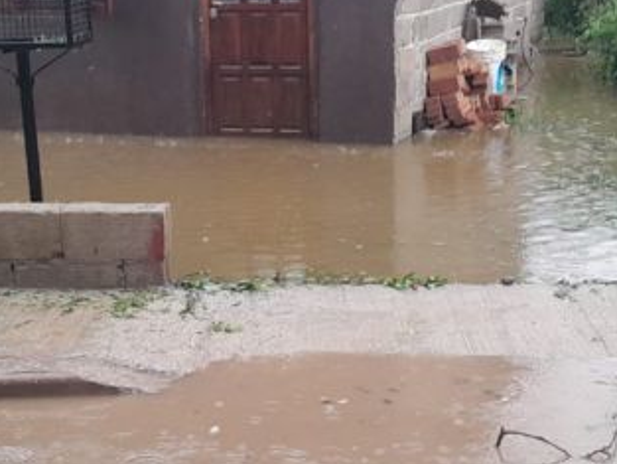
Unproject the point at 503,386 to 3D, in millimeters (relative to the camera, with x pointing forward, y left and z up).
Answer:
(4859, -778, -612)

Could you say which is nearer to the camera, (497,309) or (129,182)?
(497,309)

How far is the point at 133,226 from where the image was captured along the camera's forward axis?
5.83 meters

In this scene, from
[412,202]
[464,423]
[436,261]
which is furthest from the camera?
[412,202]

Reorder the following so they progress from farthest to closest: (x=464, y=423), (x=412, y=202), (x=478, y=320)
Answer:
(x=412, y=202), (x=478, y=320), (x=464, y=423)

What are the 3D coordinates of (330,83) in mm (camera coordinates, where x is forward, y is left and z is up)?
(10160, -183, 1250)

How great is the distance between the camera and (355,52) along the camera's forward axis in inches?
395

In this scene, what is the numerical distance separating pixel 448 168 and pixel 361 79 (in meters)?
1.34

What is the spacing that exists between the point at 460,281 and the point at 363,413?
5.81ft

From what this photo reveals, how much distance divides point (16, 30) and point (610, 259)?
3501mm

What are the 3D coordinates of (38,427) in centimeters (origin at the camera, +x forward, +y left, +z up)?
(461, 103, -74)

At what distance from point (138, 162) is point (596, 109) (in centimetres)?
471

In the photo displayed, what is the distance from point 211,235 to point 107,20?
410 centimetres

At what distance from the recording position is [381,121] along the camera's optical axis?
1009cm

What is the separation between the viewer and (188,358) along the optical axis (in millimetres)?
5160

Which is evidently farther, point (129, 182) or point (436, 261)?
point (129, 182)

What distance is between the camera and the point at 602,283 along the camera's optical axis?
6051 millimetres

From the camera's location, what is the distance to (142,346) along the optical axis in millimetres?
5256

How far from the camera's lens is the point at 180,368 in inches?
199

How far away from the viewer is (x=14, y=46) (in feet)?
21.4

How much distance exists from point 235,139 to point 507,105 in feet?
9.43

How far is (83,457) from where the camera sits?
435cm
